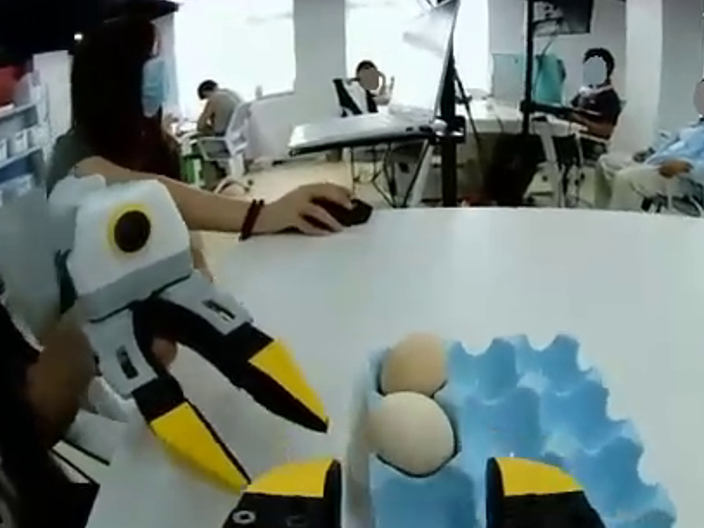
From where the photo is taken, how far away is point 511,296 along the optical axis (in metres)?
0.327

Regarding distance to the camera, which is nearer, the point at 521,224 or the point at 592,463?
the point at 592,463

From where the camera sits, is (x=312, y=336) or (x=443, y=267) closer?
(x=312, y=336)

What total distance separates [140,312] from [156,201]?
0.206 ft

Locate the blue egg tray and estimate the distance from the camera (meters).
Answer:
(545, 433), 0.156 meters

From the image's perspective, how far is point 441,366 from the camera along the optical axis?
20.1cm

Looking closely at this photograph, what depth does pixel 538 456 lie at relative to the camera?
0.143 metres

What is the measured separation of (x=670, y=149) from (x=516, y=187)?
3.274 feet

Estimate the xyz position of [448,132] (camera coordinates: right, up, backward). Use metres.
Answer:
(0.180, 0.259, -0.657)

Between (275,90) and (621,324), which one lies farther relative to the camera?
(275,90)

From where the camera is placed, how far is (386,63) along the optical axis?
12.895 feet

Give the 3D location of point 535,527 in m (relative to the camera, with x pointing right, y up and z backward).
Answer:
(0.038, -0.058, -0.057)

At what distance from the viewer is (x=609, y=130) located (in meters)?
1.780

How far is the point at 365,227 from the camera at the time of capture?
508 millimetres

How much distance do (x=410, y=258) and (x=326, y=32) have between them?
4.475 meters

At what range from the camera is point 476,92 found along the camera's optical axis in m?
3.659

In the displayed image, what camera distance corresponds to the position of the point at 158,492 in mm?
180

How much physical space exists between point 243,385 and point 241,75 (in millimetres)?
4904
